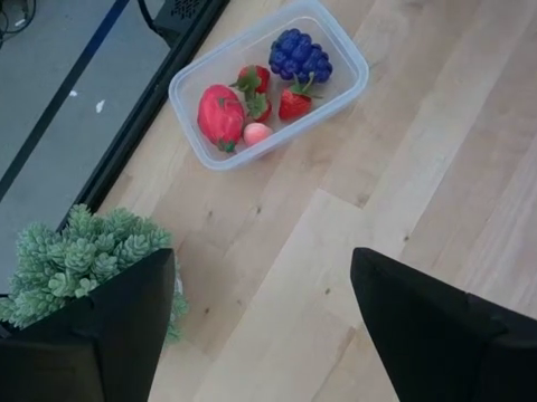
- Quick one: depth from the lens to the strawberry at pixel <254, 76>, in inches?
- About 14.4 inches from the camera.
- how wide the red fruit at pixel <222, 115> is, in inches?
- It's about 1.8 inches across.
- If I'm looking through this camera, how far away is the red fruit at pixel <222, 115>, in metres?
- Approximately 0.350 metres.
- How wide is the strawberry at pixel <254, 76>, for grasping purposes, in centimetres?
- I'd say 3.2 centimetres.
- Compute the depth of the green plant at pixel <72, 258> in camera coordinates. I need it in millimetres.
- 250 millimetres or so.
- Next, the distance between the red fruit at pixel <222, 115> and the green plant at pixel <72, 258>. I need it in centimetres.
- I get 18.8 centimetres.
